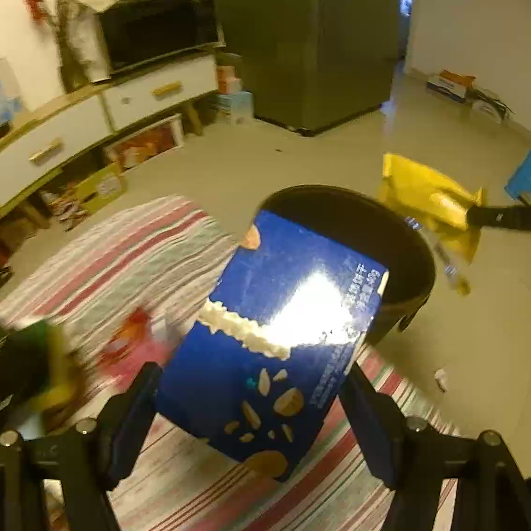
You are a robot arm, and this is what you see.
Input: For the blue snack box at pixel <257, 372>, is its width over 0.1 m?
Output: no
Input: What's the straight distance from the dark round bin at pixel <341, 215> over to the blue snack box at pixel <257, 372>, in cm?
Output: approx. 41.3 cm
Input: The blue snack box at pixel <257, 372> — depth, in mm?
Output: approx. 96 mm
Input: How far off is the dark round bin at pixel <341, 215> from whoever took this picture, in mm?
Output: approx. 448 mm
